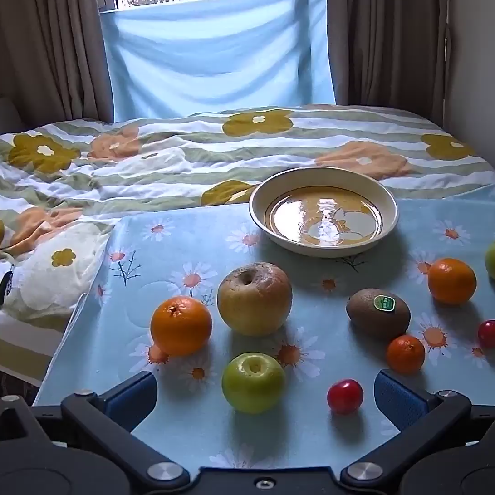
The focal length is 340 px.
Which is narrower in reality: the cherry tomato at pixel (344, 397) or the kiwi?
The cherry tomato.
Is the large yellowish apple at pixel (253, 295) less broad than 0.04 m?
No.
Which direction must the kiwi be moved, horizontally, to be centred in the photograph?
Left.
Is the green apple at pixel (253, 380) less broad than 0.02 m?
No.
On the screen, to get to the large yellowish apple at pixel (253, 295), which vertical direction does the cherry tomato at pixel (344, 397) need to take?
Up.
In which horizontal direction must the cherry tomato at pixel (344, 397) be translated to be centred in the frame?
Left.
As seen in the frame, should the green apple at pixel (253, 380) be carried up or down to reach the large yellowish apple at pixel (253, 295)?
Up.
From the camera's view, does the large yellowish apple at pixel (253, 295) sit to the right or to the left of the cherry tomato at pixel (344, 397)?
Left.
